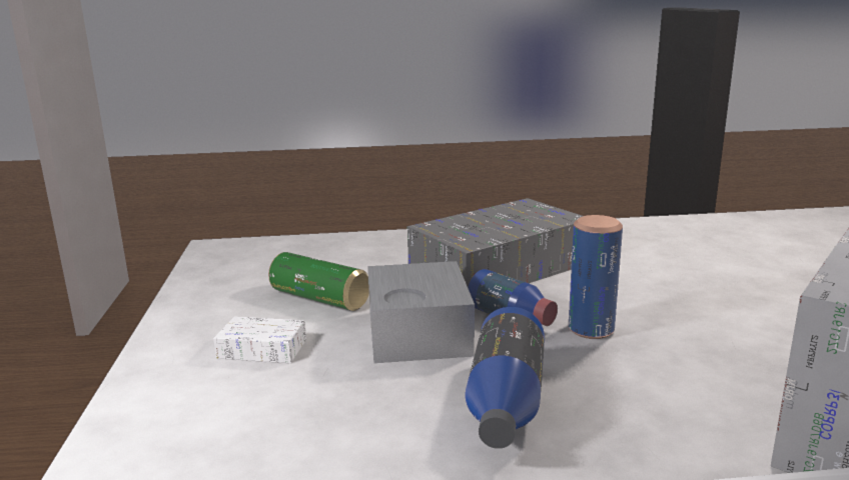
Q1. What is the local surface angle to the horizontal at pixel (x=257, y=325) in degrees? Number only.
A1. 0

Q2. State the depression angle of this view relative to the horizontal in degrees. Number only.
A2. 20

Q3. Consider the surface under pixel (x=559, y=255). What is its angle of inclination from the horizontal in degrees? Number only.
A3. 90

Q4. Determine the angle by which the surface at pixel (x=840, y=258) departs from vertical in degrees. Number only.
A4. 90

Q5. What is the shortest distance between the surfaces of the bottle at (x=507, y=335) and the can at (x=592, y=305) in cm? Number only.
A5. 8.0

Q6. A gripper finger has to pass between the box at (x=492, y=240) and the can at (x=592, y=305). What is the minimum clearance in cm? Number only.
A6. 11.9

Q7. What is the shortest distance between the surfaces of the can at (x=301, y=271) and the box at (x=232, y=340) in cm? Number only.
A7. 7.0

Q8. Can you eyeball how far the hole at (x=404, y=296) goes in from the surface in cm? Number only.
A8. 0.4

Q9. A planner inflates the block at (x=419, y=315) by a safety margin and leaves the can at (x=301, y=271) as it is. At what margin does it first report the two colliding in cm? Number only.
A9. 1.5

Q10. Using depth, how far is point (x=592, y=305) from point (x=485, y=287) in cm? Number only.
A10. 13.0

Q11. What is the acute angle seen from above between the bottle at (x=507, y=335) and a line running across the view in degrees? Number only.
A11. 79

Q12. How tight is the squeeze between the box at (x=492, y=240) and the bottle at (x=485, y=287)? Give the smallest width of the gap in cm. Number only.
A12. 1.5

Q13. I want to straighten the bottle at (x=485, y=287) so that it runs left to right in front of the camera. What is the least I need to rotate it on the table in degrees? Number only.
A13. 45

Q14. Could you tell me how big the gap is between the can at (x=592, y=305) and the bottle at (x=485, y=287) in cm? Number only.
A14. 1.3

